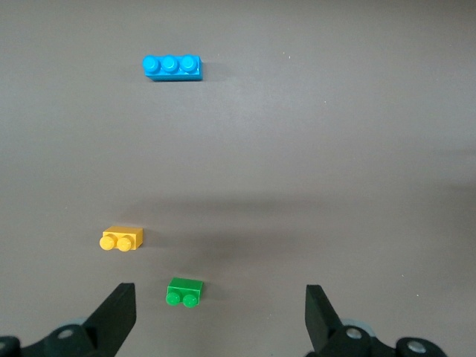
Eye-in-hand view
How much does the blue three-stud brick at (169, 67) measure along its longest side (cm)? Roughly is fine.
Answer: 10 cm.
